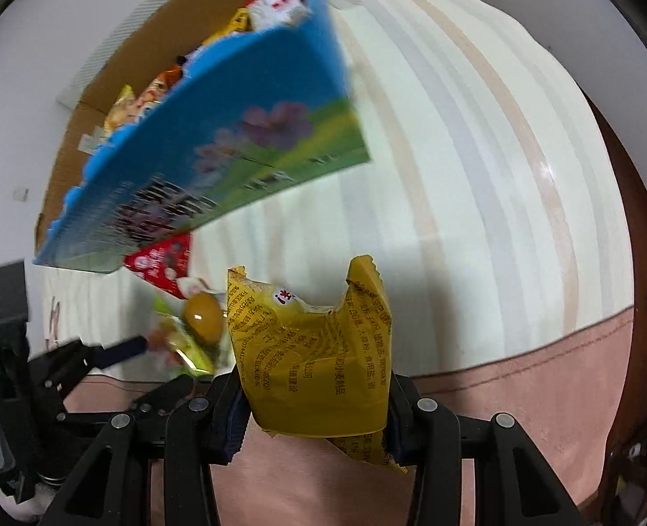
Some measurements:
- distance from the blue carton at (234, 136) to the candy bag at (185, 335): 14.5cm
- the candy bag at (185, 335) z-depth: 18.0cm
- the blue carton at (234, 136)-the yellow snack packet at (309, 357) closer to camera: the yellow snack packet
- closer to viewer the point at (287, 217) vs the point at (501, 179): the point at (501, 179)
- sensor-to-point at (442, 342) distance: 13.5cm
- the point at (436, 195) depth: 14.5cm
